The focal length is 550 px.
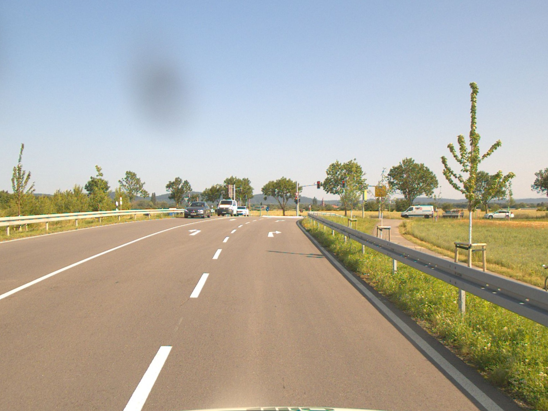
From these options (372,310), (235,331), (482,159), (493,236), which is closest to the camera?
(235,331)

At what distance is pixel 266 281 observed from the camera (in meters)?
10.8

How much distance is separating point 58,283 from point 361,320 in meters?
5.71

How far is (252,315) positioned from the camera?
7.50m

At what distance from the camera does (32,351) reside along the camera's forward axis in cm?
553

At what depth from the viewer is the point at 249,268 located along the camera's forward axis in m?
12.8

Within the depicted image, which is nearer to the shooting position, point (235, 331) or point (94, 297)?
point (235, 331)

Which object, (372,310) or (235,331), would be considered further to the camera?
(372,310)

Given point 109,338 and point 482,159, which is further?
point 482,159

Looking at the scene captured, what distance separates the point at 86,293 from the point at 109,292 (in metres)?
0.36

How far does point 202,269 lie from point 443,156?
7415mm

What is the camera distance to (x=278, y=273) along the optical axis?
40.0 feet

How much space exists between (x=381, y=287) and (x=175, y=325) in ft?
15.0

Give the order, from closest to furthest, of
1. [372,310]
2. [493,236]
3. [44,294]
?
[372,310] → [44,294] → [493,236]

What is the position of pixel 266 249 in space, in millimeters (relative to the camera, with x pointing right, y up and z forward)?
(-257, -1366, 18032)

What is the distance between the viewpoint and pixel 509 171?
565 inches

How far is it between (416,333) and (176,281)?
211 inches

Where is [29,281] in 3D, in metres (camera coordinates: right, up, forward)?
(-4.54, -1.35, 10.19)

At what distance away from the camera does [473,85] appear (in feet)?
49.4

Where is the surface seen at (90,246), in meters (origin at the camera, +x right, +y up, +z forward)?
(-5.98, -1.26, 17.90)

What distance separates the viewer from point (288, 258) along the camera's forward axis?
15.2 meters

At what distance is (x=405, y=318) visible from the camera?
7.69 meters

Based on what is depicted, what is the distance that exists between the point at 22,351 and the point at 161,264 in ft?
25.3
